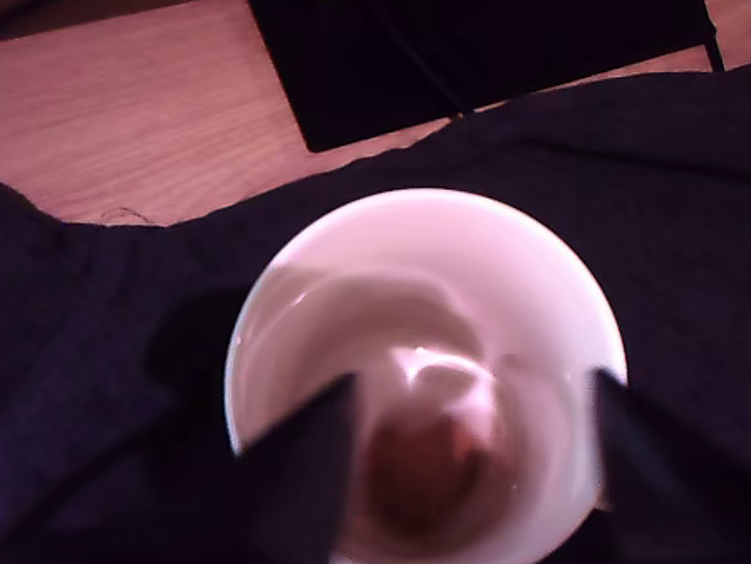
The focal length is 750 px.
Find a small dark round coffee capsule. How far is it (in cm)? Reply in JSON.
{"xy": [421, 462], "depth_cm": 19.8}
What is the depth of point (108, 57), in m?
0.292
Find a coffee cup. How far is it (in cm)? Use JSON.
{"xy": [404, 272], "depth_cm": 18.8}
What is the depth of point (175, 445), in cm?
20.7
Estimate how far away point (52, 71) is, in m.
0.286
